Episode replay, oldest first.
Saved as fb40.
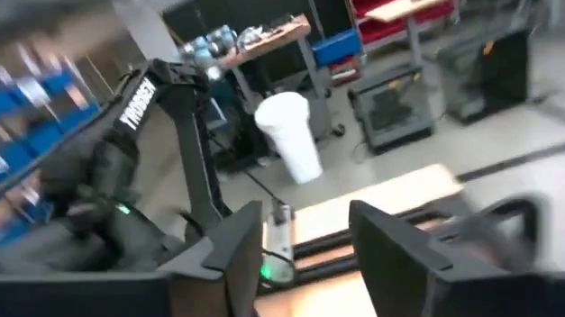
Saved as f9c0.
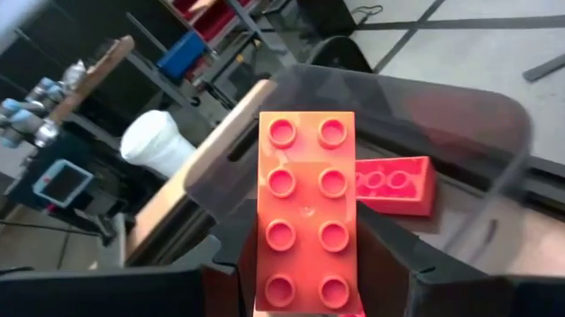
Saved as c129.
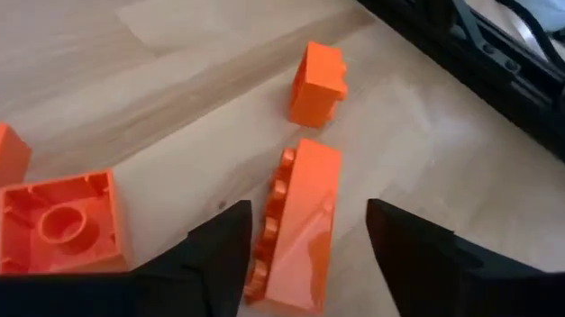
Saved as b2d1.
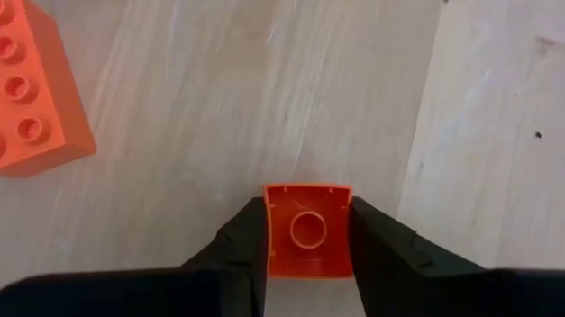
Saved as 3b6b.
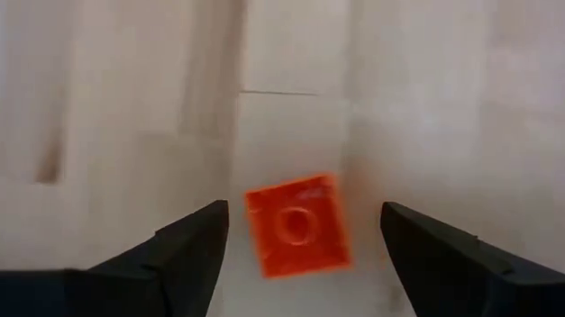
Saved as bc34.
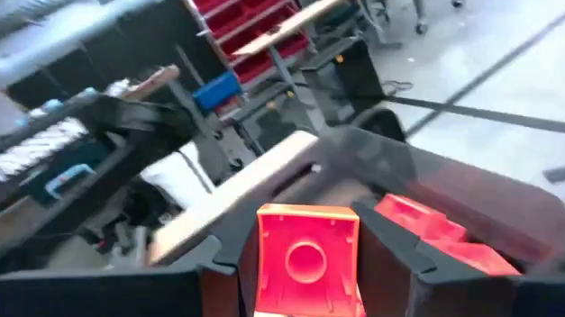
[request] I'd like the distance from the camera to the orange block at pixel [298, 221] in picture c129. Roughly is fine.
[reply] That's 0.1 meters.
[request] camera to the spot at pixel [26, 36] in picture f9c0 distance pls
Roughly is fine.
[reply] About 3.1 meters from the camera.
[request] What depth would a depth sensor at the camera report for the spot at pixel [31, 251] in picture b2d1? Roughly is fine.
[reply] That's 0.1 meters.
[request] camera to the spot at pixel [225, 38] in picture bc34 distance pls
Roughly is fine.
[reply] I'd say 3.5 meters.
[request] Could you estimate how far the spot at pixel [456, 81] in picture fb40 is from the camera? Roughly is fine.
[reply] The camera is 2.1 meters from the spot at pixel [456, 81] in picture fb40.
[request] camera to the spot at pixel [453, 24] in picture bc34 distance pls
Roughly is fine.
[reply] 2.8 meters, roughly.
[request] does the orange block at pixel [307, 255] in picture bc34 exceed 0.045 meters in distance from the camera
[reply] Yes
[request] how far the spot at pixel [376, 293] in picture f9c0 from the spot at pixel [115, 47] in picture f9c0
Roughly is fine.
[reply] Roughly 2.2 meters in a straight line.
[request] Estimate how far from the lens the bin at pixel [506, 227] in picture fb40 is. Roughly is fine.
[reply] The camera is 0.4 meters from the bin at pixel [506, 227] in picture fb40.
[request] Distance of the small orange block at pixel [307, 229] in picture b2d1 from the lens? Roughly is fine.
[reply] It's roughly 0.1 meters from the lens.
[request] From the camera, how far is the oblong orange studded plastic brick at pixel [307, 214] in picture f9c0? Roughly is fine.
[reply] The camera is 0.1 meters from the oblong orange studded plastic brick at pixel [307, 214] in picture f9c0.
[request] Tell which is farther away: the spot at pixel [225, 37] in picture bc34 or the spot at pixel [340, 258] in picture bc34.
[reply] The spot at pixel [225, 37] in picture bc34 is farther.
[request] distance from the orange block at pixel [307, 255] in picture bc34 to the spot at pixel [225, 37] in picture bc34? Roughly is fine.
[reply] I'd say 3.8 meters.
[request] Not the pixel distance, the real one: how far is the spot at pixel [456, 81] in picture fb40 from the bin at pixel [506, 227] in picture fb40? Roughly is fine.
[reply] I'd say 2.1 meters.
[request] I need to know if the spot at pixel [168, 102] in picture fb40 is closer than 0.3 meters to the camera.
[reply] No
